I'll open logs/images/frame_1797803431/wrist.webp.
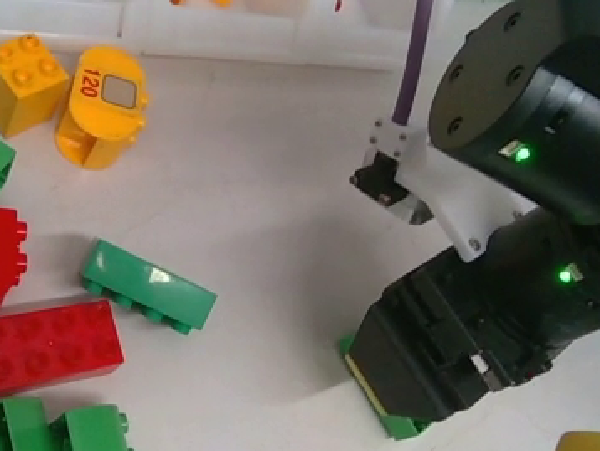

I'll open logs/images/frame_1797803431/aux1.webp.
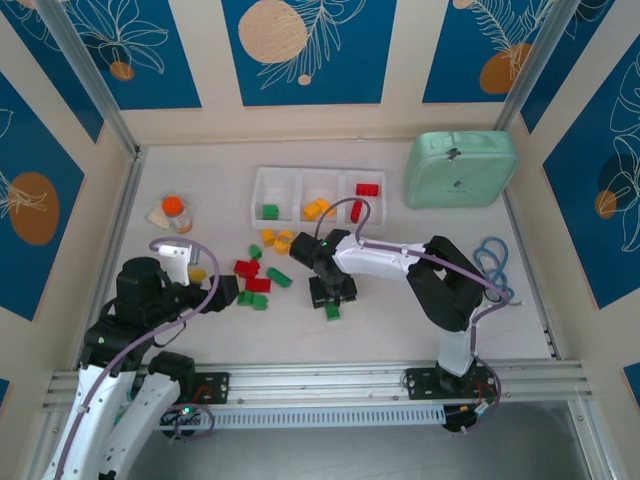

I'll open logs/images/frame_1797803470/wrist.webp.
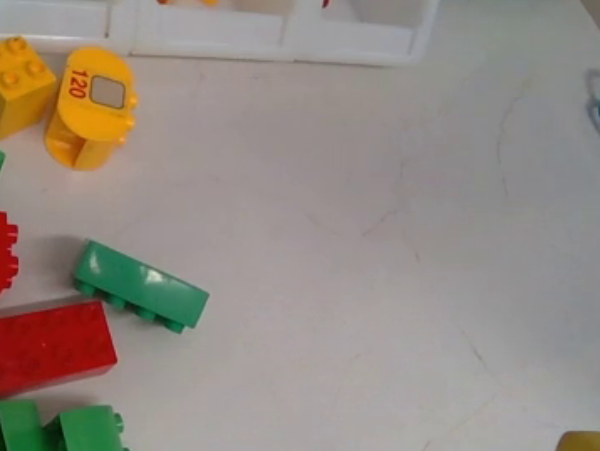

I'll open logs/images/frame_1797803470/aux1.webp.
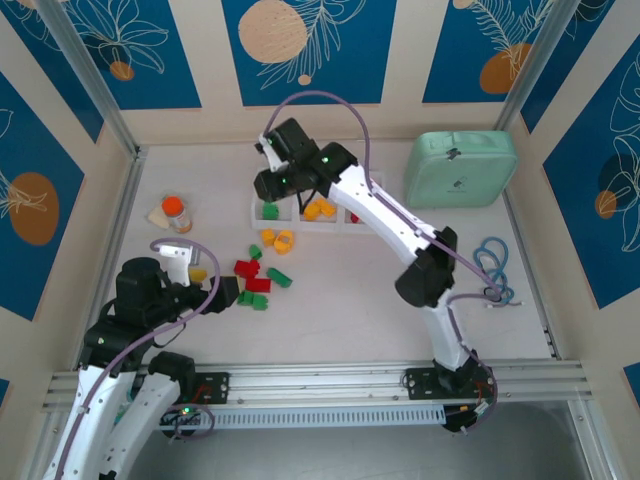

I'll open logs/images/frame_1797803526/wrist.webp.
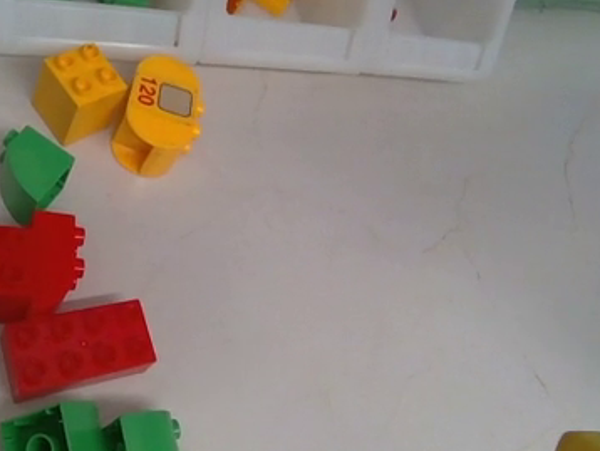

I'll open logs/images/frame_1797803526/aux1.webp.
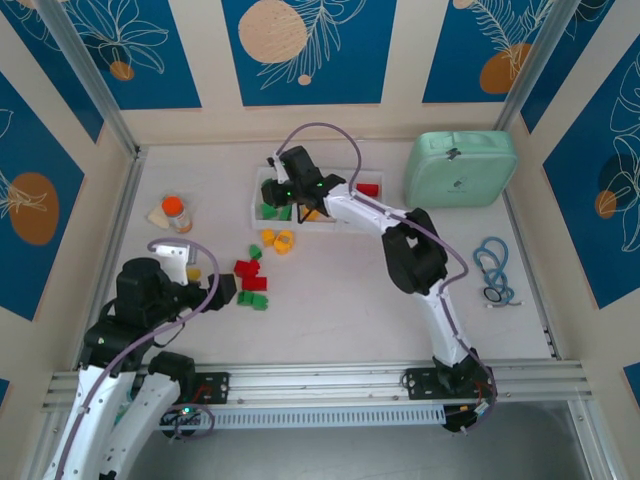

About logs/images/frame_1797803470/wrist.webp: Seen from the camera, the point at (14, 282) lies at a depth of 30.2 cm.
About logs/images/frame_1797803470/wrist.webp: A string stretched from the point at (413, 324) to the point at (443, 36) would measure 29.6 cm.
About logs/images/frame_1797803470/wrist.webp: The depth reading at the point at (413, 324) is 43.2 cm.
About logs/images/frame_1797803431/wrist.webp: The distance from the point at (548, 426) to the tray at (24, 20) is 41.0 cm.
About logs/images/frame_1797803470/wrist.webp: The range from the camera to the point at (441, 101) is 56.1 cm.
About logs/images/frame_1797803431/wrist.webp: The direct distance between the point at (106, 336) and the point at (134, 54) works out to 16.8 cm.
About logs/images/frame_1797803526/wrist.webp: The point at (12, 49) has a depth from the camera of 32.2 cm.
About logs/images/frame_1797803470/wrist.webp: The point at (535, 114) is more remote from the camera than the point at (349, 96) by 13.1 cm.
